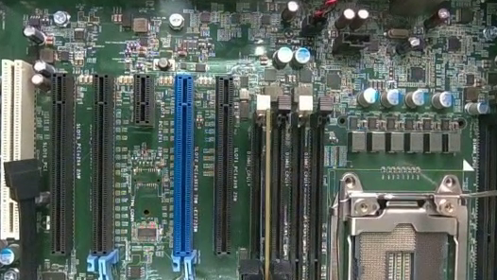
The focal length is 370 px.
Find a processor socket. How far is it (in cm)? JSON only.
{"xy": [401, 264], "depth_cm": 20.0}
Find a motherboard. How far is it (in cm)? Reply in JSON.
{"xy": [149, 43], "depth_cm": 19.3}
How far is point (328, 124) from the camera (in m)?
0.198
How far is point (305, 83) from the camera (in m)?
0.198
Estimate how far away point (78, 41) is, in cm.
19.1
